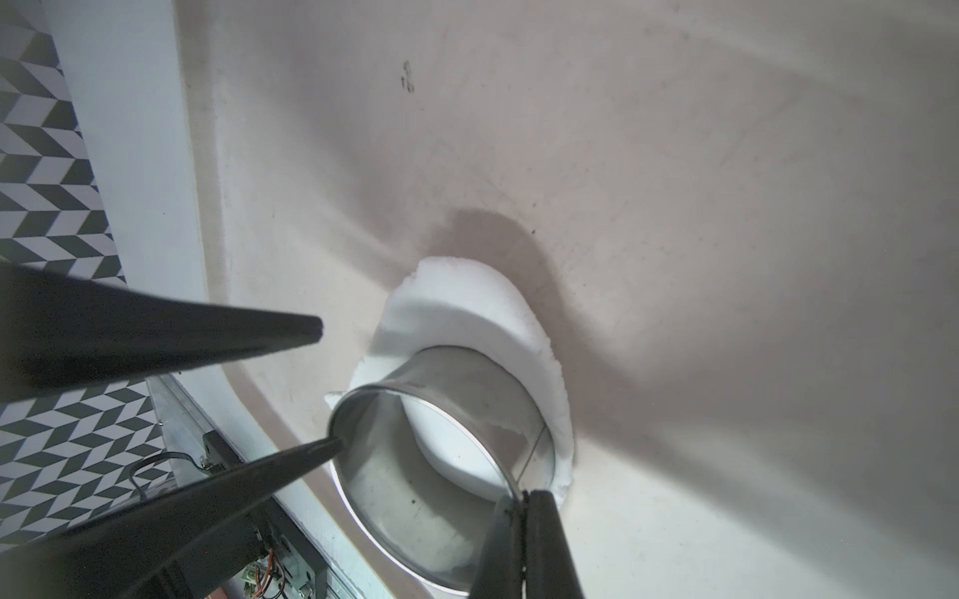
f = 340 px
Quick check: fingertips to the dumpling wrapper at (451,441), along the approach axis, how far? The forward distance from the fingertips along the gripper's axis to the dumpling wrapper at (451,441) is 3.5 cm.
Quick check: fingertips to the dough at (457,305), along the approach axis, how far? The forward distance from the fingertips along the gripper's axis to the dough at (457,305) is 3.7 cm.
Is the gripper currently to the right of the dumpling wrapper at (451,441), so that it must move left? Yes
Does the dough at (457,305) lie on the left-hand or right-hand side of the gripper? To center on the dough at (457,305), the arm must translate left.
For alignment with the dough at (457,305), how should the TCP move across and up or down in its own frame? In the gripper frame, pointing the fingers straight at the dough at (457,305) calls for a shift of 1.7 cm left and 3.9 cm up.
